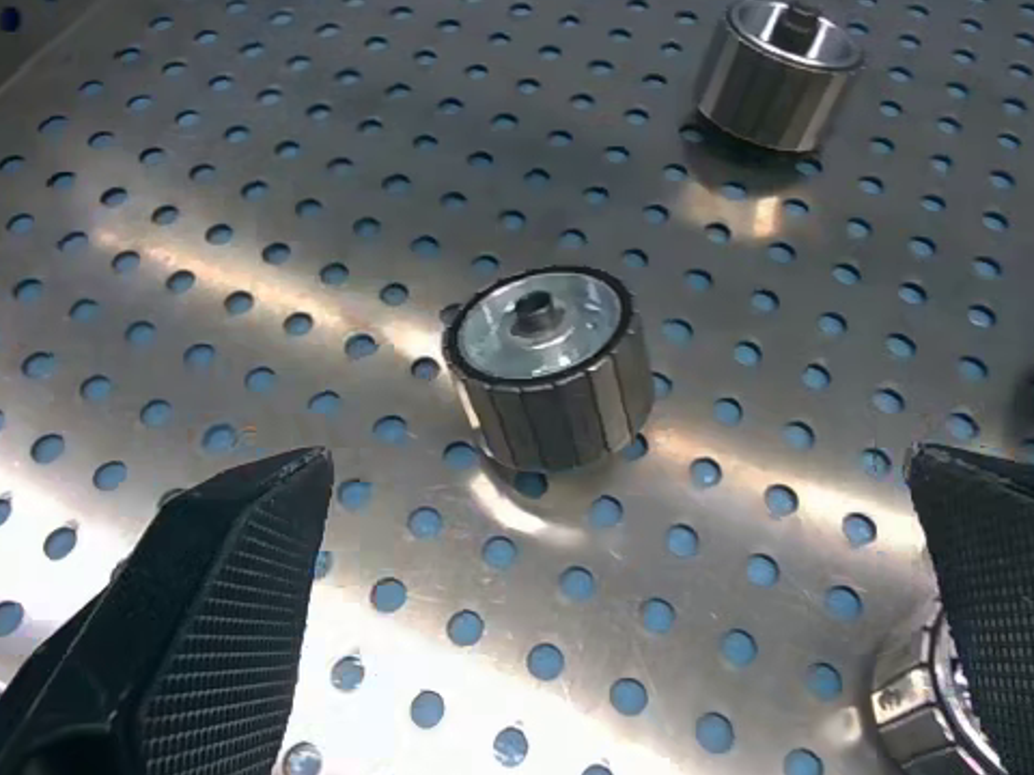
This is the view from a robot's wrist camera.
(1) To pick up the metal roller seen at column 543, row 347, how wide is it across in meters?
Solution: Around 0.04 metres.
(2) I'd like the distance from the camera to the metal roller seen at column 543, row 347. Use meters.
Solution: Around 0.16 metres.
